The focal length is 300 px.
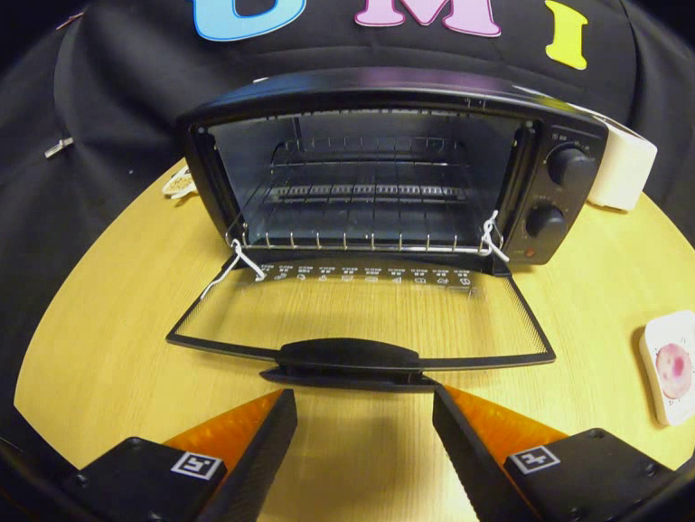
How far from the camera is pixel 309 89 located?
177 millimetres

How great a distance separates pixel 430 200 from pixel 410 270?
10.7cm

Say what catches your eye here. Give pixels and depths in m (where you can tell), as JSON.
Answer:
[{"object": "round wooden table", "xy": [123, 333], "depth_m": 0.282}, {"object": "wire rack", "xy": [362, 197]}, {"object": "black toaster oven", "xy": [394, 170]}, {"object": "small white square plate", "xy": [688, 337]}]

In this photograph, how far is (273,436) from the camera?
0.332 ft

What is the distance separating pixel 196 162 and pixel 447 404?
0.930 ft

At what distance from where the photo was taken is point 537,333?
236 mm

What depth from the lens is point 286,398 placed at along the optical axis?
0.435 ft

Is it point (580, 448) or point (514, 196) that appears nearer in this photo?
point (580, 448)

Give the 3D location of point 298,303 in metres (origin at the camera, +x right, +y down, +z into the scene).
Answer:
(-0.051, 0.050, 0.303)

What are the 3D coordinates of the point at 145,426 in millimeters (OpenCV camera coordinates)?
(-204, 181, 194)

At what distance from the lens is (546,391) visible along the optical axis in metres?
0.191

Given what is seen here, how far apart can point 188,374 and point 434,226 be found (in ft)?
1.022

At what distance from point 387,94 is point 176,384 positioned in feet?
1.105

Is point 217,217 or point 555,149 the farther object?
point 217,217

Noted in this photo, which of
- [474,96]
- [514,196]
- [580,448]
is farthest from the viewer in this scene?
[514,196]

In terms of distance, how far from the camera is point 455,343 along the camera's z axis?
0.244 m

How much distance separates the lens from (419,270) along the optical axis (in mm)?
315

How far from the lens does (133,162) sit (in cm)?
66.7
